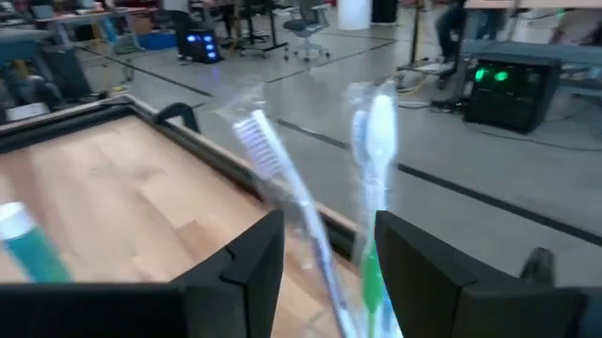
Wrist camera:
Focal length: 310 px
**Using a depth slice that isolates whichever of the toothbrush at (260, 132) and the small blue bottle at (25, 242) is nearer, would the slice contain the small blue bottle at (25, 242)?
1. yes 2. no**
2. no

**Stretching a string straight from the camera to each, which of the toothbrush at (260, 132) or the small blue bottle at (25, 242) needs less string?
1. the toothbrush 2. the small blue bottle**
1. the toothbrush

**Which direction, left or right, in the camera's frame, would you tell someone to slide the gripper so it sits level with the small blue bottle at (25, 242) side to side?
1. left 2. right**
1. left

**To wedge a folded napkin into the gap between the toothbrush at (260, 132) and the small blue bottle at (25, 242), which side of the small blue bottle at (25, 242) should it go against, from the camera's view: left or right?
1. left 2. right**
2. right

